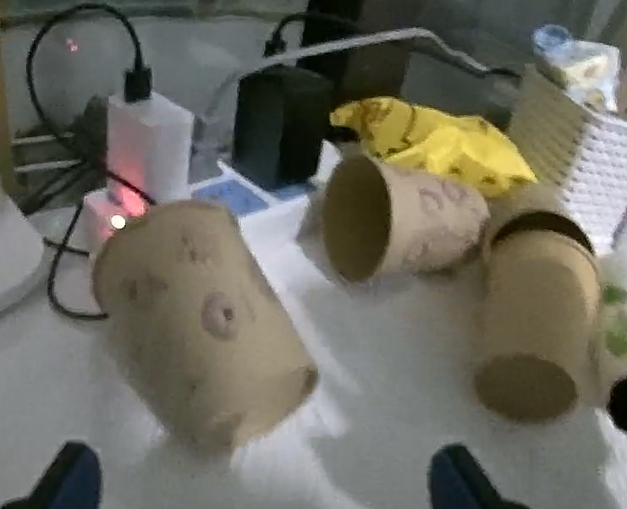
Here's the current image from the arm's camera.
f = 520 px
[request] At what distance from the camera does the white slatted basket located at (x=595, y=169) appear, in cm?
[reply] Looks like 35.2 cm.
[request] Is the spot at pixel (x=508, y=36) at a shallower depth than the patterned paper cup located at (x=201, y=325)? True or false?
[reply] false
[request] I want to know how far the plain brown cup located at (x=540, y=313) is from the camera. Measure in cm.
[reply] It's 22.8 cm away.
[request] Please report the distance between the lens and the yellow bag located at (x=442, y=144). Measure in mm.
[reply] Around 328 mm.
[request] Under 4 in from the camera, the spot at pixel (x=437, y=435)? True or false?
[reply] false
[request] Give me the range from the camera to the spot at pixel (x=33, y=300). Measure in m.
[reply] Approximately 0.235 m.
